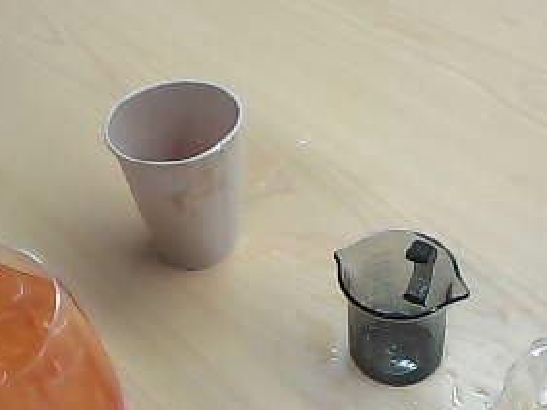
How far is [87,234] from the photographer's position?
0.555m

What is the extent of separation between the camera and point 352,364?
0.467 m

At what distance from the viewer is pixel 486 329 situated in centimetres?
47.7

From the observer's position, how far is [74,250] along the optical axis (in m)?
0.546

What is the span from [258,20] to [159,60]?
0.089 metres

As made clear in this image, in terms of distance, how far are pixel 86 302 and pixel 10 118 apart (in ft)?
0.657

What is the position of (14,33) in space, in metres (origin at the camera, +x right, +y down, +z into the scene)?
(-0.214, -0.141, 0.732)

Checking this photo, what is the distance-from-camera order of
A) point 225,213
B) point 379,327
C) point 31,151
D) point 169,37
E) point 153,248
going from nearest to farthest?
point 379,327 < point 225,213 < point 153,248 < point 31,151 < point 169,37

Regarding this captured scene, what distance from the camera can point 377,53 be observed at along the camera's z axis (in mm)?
672

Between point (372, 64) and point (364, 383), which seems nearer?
point (364, 383)

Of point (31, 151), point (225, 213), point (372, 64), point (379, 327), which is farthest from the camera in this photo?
point (372, 64)

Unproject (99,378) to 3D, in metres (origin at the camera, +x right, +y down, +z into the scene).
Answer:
(-0.054, 0.053, 0.266)

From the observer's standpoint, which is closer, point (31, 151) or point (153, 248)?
point (153, 248)

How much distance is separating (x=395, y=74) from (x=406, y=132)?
0.065 m

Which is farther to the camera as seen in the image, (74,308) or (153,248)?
(153,248)

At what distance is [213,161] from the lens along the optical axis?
46.5 cm

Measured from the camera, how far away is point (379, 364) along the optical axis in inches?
17.65

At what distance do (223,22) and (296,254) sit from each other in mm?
266

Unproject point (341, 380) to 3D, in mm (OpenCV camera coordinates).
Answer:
(36, 93, 461)

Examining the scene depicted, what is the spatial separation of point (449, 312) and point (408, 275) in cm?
4.6

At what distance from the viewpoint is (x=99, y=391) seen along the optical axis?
10.43 inches

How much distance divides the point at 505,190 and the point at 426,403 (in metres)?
0.168

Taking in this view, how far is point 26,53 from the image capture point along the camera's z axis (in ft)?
2.332
